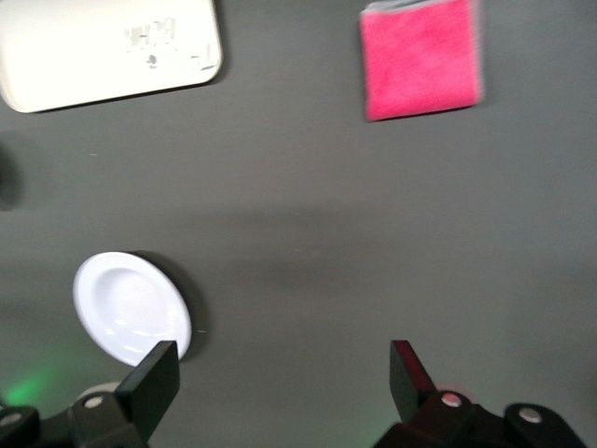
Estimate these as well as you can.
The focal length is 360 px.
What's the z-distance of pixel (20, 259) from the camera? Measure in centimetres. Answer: Looks like 68.3 cm.
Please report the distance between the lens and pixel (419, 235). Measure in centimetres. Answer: That's 46.5 cm.
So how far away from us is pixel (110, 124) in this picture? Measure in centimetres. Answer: 53.7 cm, roughly.
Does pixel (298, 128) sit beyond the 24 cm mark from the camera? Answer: Yes.
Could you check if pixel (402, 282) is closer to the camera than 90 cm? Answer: Yes.
